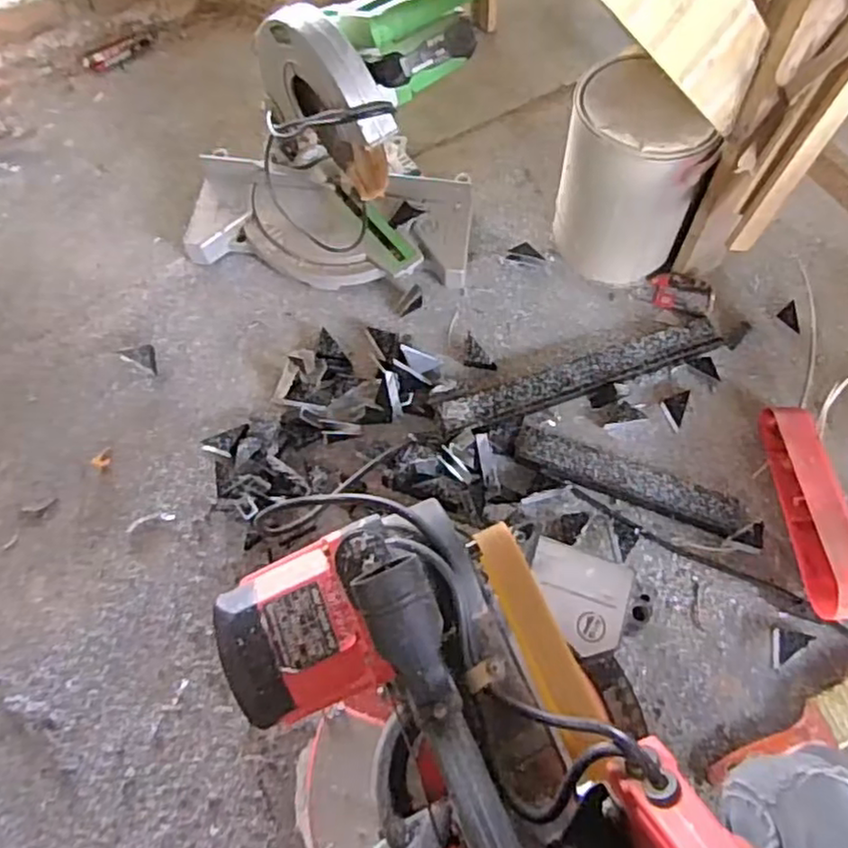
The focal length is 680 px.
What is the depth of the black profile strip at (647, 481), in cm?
79.7
